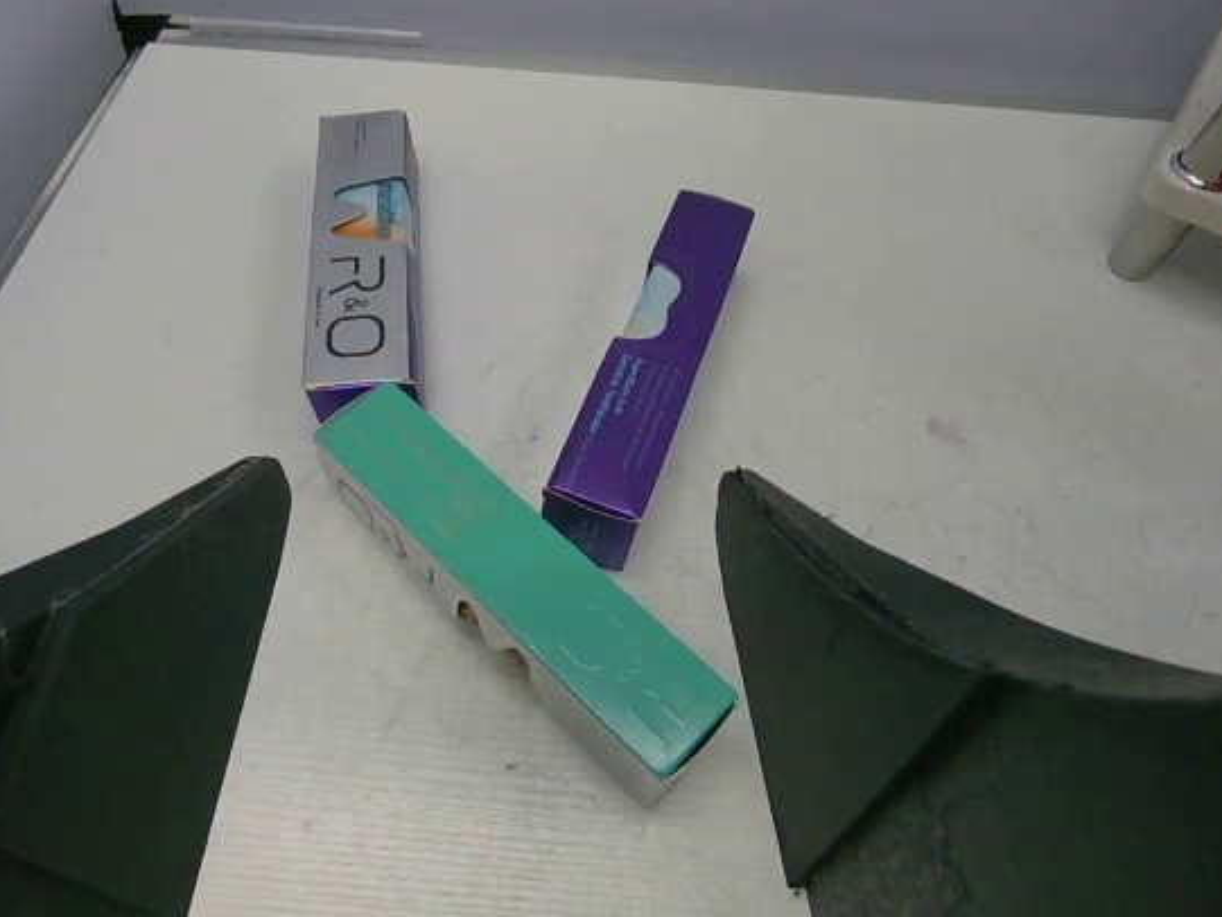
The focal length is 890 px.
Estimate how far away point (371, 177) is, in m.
0.454
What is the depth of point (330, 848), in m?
0.309
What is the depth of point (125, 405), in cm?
42.0
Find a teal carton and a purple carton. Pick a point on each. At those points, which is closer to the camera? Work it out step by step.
Teal carton: pixel (635, 696), depth: about 29.5 cm
Purple carton: pixel (606, 475), depth: about 34.5 cm
Comparison: 29.5 < 34.5
Closer: teal carton
